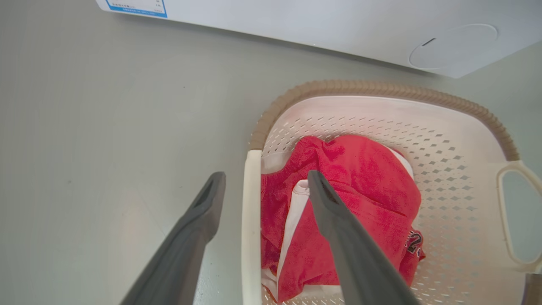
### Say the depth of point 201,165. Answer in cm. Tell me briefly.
Relative to the camera, point 201,165 sits at a depth of 26.8 centimetres.

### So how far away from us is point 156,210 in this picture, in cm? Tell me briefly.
Measured from the camera, point 156,210 is 24.9 centimetres away.

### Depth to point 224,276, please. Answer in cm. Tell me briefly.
Measured from the camera, point 224,276 is 23.1 centimetres away.

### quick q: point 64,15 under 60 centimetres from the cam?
Yes

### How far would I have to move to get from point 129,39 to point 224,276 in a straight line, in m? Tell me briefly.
A straight line from point 129,39 to point 224,276 would be 0.318 metres long.

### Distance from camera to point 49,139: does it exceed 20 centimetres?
Yes

